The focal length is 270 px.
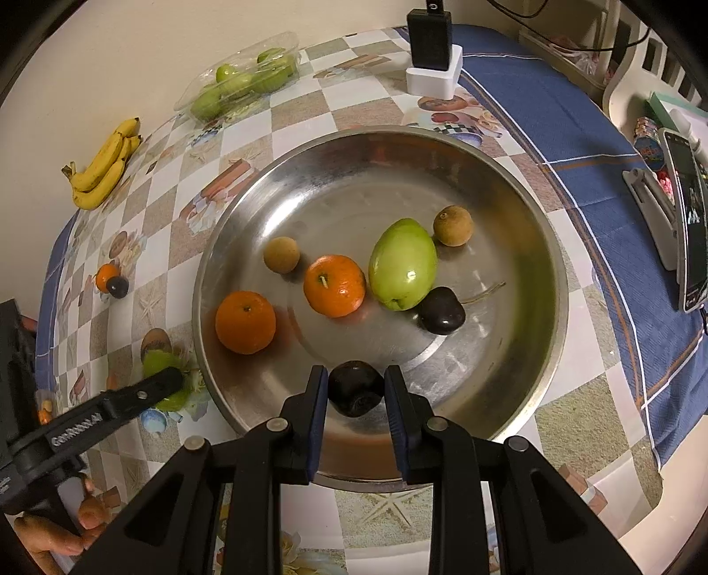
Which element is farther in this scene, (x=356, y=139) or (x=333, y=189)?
(x=333, y=189)

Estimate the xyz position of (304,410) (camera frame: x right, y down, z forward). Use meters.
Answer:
(-0.016, 0.036, 0.086)

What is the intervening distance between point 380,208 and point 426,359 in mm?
109

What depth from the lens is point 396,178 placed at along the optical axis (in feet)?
0.612

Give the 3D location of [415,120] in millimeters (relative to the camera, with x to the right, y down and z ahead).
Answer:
(58, -169, 204)

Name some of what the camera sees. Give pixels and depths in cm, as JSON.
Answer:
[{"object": "green fruit", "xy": [402, 263], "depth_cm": 13.5}, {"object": "white block", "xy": [432, 83], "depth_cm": 19.5}, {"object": "steel bowl", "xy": [522, 212], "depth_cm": 13.6}, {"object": "dark plum", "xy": [442, 316], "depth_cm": 14.0}]

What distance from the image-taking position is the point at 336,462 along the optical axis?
12.8 centimetres

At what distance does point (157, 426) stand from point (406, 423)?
23.4 centimetres

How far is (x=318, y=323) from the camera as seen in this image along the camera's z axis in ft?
0.574

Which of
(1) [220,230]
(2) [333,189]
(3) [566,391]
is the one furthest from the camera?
(2) [333,189]

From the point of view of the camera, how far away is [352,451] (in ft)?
0.450

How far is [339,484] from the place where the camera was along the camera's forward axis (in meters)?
0.116

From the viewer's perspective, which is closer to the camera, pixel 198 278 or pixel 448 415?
pixel 448 415

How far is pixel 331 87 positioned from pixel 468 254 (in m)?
0.259

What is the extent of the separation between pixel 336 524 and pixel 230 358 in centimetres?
13.0

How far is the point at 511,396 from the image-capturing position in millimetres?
120

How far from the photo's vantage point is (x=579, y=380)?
0.411 ft

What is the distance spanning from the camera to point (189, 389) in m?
0.185
